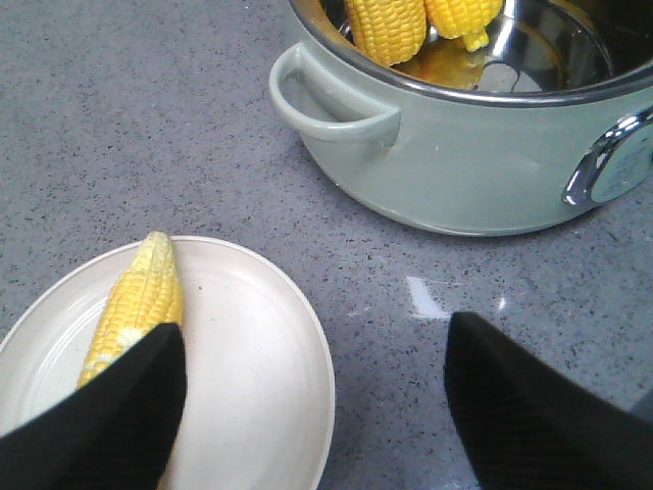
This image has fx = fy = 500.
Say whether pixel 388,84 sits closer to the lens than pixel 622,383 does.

yes

